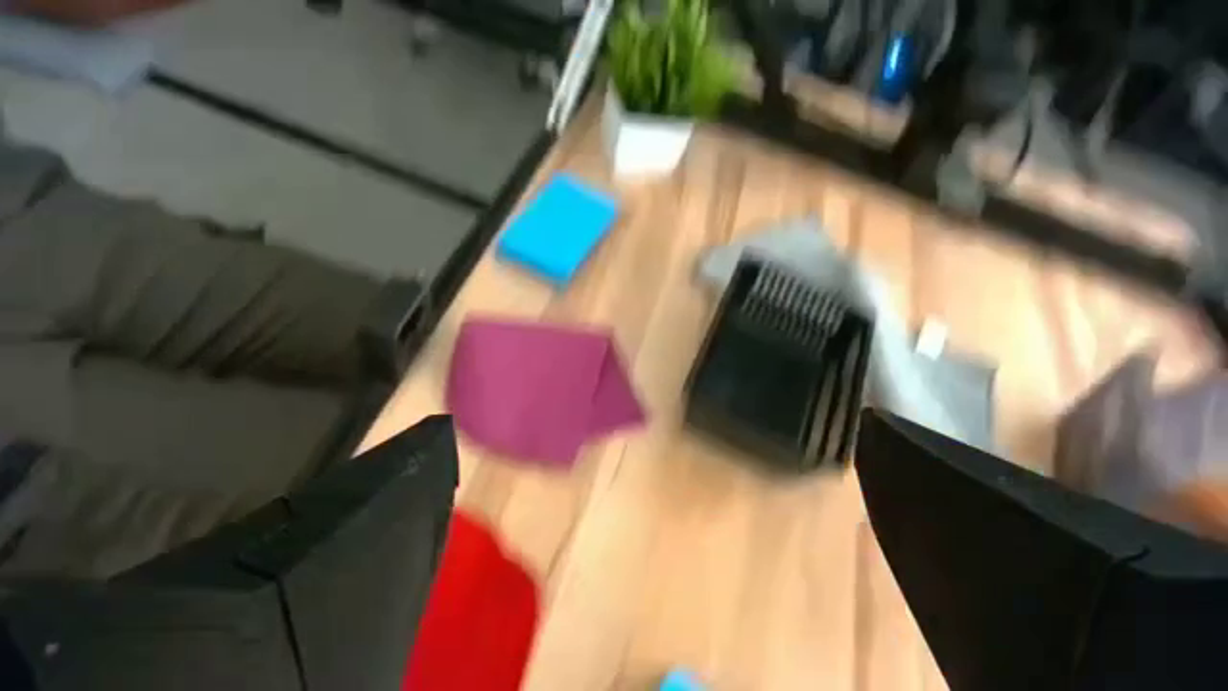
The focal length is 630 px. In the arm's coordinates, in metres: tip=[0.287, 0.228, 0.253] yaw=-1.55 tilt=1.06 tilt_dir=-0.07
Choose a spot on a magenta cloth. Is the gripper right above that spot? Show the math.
Magenta cloth: pixel (540, 390)
Where the gripper would land: below the image
Gap right in the image ≈ -0.017 m
Gap up in the image ≈ 0.186 m
Image right, in the arm's axes = (cos(yaw), sin(yaw)) = (cos(-1.55), sin(-1.55)) = (0.021, -1.000)
Image up, in the arm's axes = (-sin(yaw), cos(yaw)) = (1.000, 0.021)
Move = gap right * image right + gap up * image up = -0.017 * (0.021, -1.000) + 0.186 * (1.000, 0.021) = (0.186, 0.021) m
Goal = tip + move = (0.287, 0.228) + (0.186, 0.021) = (0.473, 0.249) m
Distance to move = sqrt(0.186^2 + 0.021^2) = 0.187 m
Lined up (within 0.02 m)? 0.187 >= 0.02, so no
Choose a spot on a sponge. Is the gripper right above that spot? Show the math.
Sponge: pixel (559, 229)
Where the gripper would land: below the image
Gap right in the image ≈ -0.014 m
Gap up in the image ≈ 0.341 m
Image right, in the arm's axes = (cos(yaw), sin(yaw)) = (cos(-1.55), sin(-1.55)) = (0.021, -1.000)
Image up, in the arm's axes = (-sin(yaw), cos(yaw)) = (1.000, 0.021)
Move = gap right * image right + gap up * image up = -0.014 * (0.021, -1.000) + 0.341 * (1.000, 0.021) = (0.341, 0.021) m
Goal = tip + move = (0.287, 0.228) + (0.341, 0.021) = (0.628, 0.249) m
Distance to move = sqrt(0.341^2 + 0.021^2) = 0.342 m
Lined up (within 0.02 m)? 0.342 >= 0.02, so no
